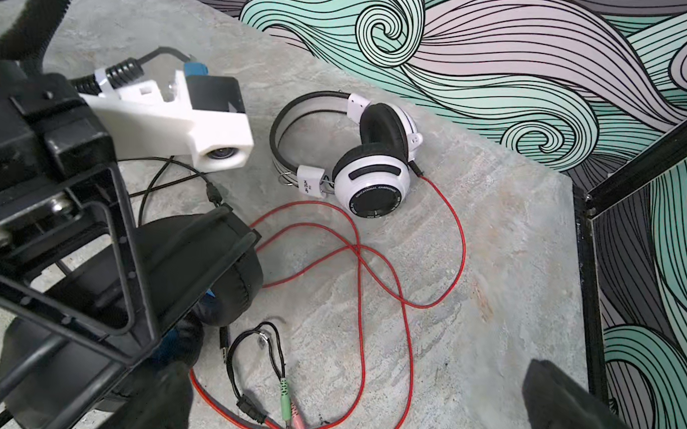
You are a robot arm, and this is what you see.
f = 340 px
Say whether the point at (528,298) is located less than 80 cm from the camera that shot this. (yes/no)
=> yes
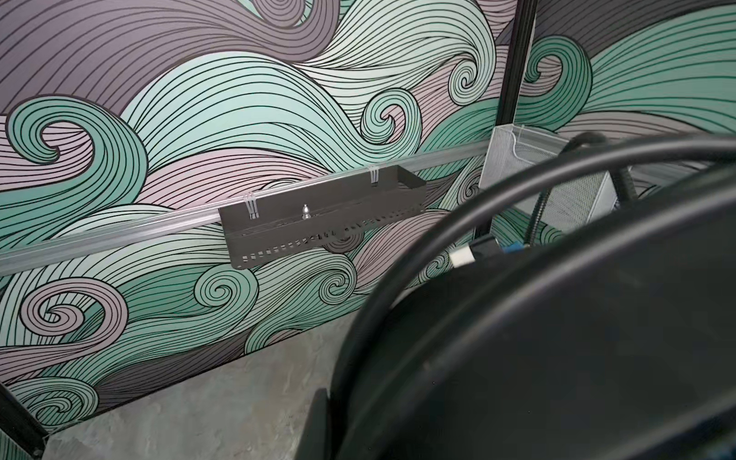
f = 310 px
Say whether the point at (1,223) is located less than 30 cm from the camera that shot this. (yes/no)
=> no
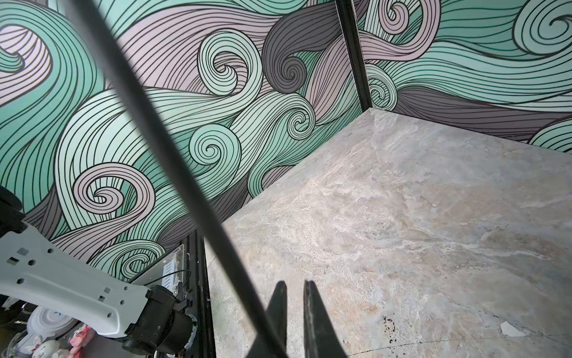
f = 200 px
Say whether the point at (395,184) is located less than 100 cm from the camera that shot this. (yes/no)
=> yes
